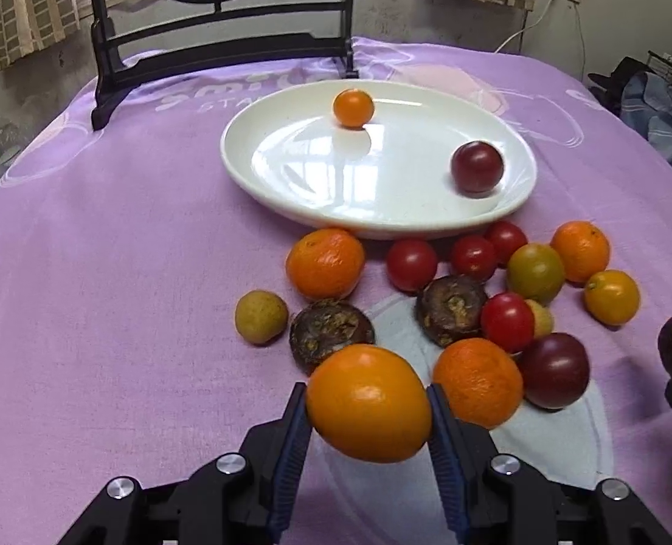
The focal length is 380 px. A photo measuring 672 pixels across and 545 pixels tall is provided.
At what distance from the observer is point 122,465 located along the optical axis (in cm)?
14.4

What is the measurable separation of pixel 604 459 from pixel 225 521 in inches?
7.43

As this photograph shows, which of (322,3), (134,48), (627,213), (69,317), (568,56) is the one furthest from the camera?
(568,56)

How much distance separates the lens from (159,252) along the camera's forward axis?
238 mm

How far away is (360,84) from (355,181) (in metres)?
0.160

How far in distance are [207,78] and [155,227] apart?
1.056ft

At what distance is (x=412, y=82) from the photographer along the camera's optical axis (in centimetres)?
43.2

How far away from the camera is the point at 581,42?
3.047ft

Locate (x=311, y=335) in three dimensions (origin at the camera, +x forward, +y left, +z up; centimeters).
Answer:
(17.7, 1.2, -3.0)

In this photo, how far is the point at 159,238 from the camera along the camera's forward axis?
247mm

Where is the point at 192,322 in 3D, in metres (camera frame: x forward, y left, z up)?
(0.201, 0.082, -0.027)

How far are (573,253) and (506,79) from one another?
394mm

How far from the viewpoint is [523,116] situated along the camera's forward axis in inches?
15.33

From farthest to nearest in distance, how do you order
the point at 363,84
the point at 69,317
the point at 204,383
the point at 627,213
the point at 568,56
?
1. the point at 568,56
2. the point at 363,84
3. the point at 627,213
4. the point at 69,317
5. the point at 204,383

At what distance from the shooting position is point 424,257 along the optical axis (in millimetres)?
205

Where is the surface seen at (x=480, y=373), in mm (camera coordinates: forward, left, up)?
(147, -62, -43)

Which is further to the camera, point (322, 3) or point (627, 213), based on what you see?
point (322, 3)

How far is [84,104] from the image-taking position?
1.438 ft

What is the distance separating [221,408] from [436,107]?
343 mm

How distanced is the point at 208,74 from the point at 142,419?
48.0cm

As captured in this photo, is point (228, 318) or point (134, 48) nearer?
point (228, 318)

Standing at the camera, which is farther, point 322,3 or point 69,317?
point 322,3

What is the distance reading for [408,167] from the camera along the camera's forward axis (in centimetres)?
29.7
